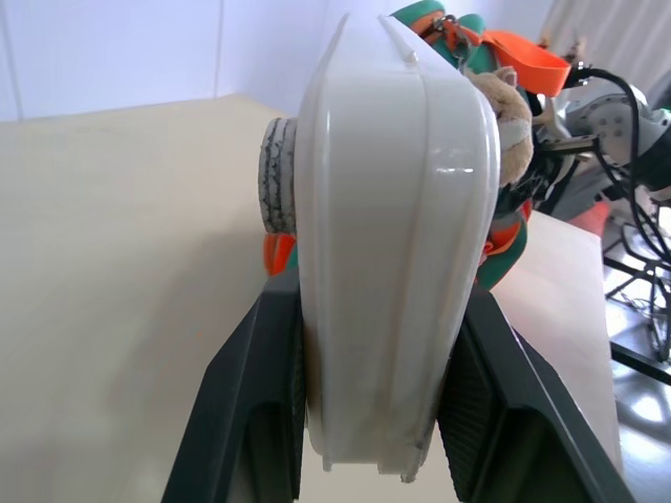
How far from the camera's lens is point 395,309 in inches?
2.37

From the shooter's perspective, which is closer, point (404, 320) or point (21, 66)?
point (404, 320)

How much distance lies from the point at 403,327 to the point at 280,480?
2.9cm

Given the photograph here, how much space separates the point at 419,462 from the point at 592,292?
543mm

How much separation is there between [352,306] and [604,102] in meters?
0.374

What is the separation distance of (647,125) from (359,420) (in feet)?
1.212

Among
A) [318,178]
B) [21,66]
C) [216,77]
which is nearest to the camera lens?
[318,178]

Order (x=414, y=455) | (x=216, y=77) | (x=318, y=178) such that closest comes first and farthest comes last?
(x=318, y=178), (x=414, y=455), (x=216, y=77)

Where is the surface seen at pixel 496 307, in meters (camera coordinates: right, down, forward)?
(0.027, 0.009, 0.070)

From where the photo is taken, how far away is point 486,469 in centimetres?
6.1

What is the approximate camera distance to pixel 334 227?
0.056 m

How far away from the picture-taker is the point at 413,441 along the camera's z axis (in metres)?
0.075

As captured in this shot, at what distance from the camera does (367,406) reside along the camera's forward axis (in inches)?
2.76

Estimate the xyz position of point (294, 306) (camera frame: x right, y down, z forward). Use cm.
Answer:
(-0.7, 0.9, 7.0)

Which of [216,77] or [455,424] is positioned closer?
[455,424]

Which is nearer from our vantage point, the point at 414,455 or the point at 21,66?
the point at 414,455

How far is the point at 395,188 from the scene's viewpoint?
0.055m

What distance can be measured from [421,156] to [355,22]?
0.059m

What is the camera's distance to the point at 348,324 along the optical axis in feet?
0.201

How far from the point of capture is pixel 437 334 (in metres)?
0.062

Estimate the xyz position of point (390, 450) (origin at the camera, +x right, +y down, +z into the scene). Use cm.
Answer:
(1.0, 3.7, 7.7)

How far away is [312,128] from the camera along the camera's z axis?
0.185 ft
